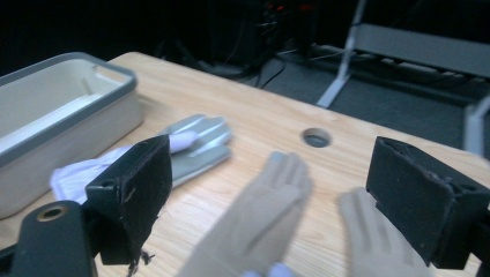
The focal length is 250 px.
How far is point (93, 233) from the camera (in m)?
0.060
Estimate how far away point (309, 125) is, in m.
0.447
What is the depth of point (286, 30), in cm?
191.2
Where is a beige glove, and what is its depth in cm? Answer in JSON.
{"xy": [245, 242], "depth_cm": 29.1}
